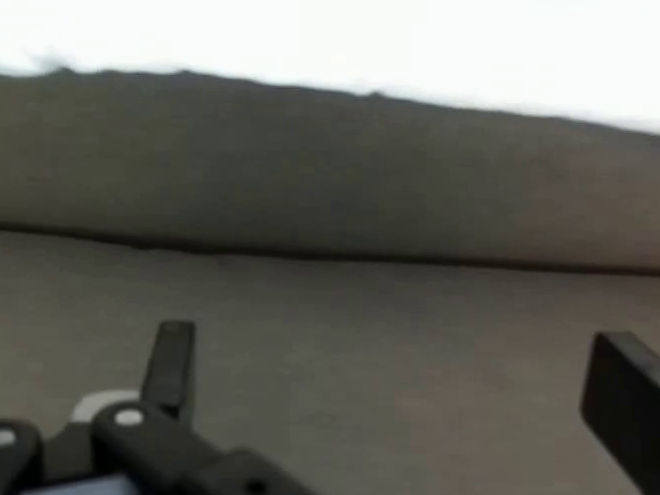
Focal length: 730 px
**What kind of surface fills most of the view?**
A plain, grey-brown surface

**The spot at (258,101) or the spot at (374,12), which one's closer?**
The spot at (374,12)

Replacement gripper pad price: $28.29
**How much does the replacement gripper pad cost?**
The replacement gripper pad costs $28.29.

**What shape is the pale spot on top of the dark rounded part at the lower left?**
Roughly oval

**I'd like the distance from the camera to the spot at (407,4). In mm, please.**
About 195 mm

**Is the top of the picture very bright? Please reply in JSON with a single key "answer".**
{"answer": "yes"}

**what depth is the spot at (57,86) at
In mm, please.**
About 283 mm

